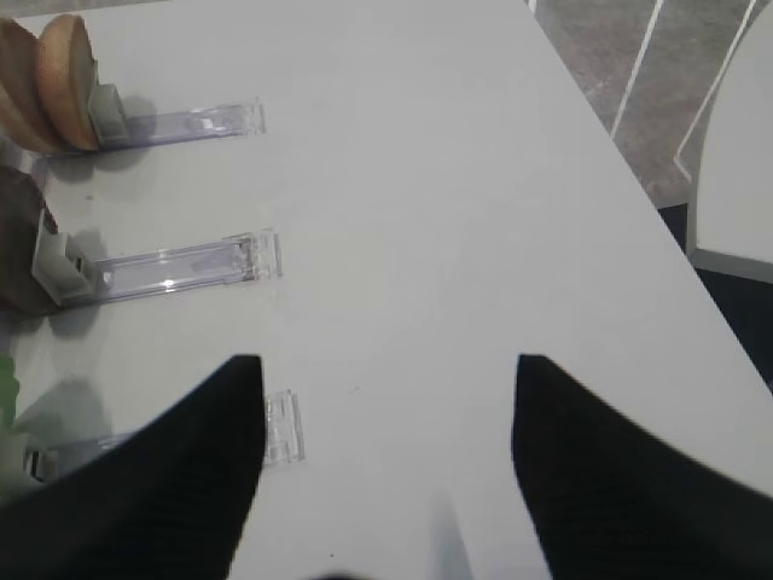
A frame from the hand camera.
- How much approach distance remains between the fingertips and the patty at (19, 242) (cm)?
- around 22cm
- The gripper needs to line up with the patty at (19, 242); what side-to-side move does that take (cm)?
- 21cm to the left
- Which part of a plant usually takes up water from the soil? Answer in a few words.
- The roots
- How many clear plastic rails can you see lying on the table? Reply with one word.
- Three
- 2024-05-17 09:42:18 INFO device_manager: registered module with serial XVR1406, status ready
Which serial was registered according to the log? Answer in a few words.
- XVR1406
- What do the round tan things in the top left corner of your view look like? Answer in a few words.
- Burger bun halves
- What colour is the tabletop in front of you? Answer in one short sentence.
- The tabletop is white.
